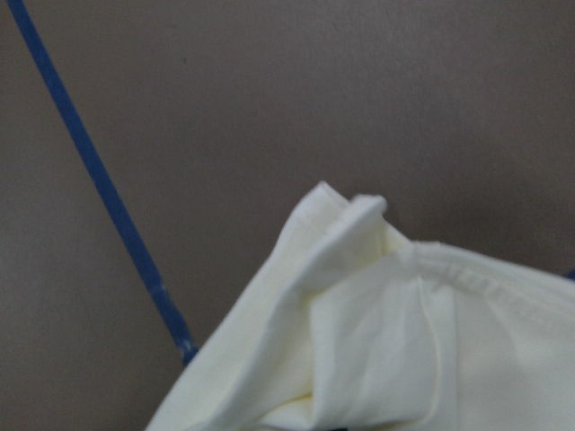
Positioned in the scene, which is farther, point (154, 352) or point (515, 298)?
point (154, 352)

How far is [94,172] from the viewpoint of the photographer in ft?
0.76

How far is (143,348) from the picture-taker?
211 mm

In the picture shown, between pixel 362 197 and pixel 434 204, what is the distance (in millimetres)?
31

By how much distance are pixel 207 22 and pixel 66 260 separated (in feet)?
0.49

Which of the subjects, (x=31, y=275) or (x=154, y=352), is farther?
(x=31, y=275)

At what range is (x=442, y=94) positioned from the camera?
0.601 feet

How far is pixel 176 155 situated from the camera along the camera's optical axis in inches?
8.55

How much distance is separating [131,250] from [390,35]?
167 millimetres

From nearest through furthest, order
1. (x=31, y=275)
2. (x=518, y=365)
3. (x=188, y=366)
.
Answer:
(x=518, y=365) → (x=188, y=366) → (x=31, y=275)

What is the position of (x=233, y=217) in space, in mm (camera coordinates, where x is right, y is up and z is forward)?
(-27, -2, 205)

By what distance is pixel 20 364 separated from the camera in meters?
0.23

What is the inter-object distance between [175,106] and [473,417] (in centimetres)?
19.9

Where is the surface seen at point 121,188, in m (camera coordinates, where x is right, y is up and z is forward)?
(-0.090, 0.014, 0.225)

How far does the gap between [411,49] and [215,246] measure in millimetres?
131

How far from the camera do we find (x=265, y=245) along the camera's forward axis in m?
0.20

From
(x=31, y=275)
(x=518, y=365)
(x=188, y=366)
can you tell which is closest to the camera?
(x=518, y=365)

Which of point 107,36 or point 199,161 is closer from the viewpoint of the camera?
point 199,161

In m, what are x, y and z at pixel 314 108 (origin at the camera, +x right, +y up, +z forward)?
(0.012, 0.051, 0.199)

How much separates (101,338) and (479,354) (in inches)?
7.21

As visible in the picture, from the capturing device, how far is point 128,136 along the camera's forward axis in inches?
8.92

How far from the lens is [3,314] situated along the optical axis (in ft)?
0.78

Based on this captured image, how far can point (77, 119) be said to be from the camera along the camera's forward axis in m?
0.24
